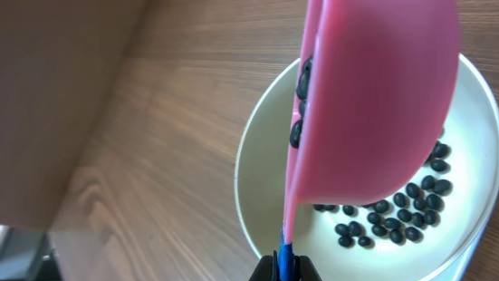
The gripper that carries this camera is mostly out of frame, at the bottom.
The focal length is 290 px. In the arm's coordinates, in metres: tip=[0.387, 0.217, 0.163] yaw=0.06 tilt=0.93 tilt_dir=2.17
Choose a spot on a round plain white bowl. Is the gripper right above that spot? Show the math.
Round plain white bowl: pixel (367, 276)
Spot straight below the gripper: (390, 267)
Offset right in the picture ~ -0.013 m
Offset up in the picture ~ -0.005 m
Picture right, in the arm's axes = (cos(yaw), sin(yaw)) = (cos(0.06), sin(0.06)) = (0.998, 0.060)
Picture up, in the arm's axes = (-sin(yaw), cos(yaw)) = (-0.060, 0.998)
Move = offset right * picture right + offset up * picture up = -0.013 * (0.998, 0.060) + (-0.005) * (-0.060, 0.998) = (-0.013, -0.006) m
Target = tip + move = (0.387, 0.217) + (-0.013, -0.006) = (0.374, 0.211) m
Length of the move = sqrt((-0.013)**2 + (-0.006)**2) = 0.014 m
Lined up (within 0.02 m)? 0.014 < 0.02, so yes
